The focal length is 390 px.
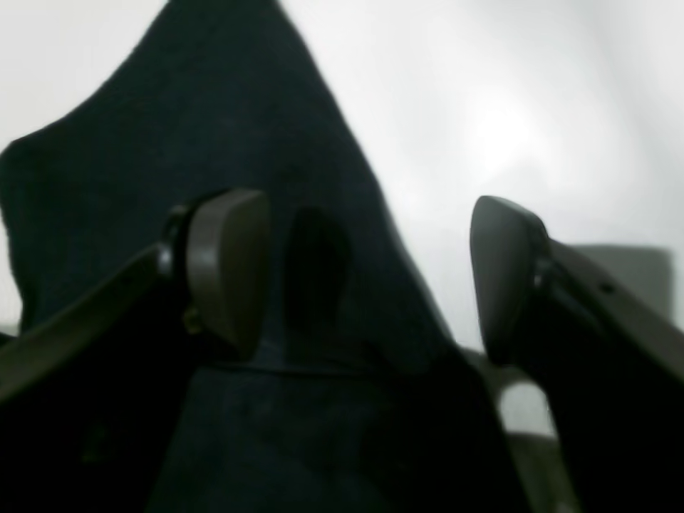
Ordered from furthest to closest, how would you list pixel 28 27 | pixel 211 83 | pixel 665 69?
1. pixel 28 27
2. pixel 211 83
3. pixel 665 69

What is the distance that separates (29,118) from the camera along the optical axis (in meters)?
0.20

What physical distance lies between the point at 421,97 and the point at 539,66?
34 millimetres

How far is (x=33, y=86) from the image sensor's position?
195 mm

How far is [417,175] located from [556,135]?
0.04 meters

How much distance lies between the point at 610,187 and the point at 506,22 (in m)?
0.06

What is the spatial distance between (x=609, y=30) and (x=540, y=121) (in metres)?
0.03

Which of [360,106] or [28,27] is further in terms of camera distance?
[28,27]

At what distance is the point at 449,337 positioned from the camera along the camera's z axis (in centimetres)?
11.0

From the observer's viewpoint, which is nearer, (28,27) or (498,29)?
(498,29)

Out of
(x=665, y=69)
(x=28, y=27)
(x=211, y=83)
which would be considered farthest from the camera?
(x=28, y=27)

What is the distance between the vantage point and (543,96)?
10.8 cm

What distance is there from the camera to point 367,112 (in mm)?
129

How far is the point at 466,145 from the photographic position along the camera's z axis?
117 mm

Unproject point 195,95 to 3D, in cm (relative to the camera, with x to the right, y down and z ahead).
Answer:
(-5.3, -5.8, 14.5)

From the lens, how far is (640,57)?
0.319 feet

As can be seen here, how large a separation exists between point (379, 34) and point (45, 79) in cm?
16.5

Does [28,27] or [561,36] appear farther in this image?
[28,27]

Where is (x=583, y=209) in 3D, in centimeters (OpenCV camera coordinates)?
(6.7, -1.3, 10.4)

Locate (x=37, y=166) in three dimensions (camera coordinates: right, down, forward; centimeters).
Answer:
(-13.1, -3.9, 17.6)

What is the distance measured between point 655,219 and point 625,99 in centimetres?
3.3

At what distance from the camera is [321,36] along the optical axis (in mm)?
135

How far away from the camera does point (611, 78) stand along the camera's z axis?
10.0cm
